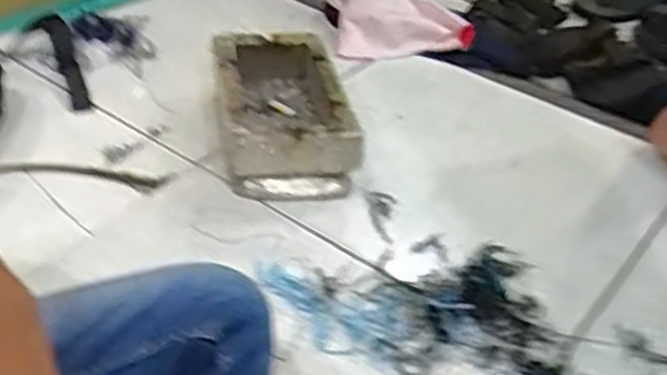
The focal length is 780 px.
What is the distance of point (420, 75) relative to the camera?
1041 mm

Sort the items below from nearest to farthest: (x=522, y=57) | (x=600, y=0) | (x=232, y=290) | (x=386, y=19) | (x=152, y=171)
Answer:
(x=232, y=290) → (x=152, y=171) → (x=386, y=19) → (x=522, y=57) → (x=600, y=0)

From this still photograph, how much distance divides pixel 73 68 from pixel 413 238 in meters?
0.467

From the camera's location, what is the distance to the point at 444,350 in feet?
2.125

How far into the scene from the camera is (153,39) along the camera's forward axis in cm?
100.6

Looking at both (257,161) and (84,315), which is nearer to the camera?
(84,315)

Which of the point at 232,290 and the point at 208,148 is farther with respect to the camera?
the point at 208,148

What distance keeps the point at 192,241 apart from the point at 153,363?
28.0cm

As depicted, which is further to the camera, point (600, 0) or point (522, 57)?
point (600, 0)

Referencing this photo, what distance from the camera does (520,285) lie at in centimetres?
71.2

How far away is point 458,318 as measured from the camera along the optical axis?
66.3cm

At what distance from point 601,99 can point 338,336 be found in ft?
2.168

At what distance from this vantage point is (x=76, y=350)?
430mm

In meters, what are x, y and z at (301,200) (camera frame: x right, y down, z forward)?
(-0.032, 0.013, 0.773)

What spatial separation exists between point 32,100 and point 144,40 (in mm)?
179

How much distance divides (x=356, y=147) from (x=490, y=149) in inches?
7.43

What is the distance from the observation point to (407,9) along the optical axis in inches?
41.74

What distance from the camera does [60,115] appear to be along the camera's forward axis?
83.7 centimetres

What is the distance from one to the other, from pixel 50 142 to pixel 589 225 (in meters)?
0.558

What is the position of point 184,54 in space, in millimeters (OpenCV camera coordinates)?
(-190, -169, 984)

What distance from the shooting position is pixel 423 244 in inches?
29.28

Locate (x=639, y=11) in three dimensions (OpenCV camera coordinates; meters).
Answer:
(0.479, -0.278, 1.303)

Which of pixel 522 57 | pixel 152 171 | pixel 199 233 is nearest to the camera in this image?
pixel 199 233
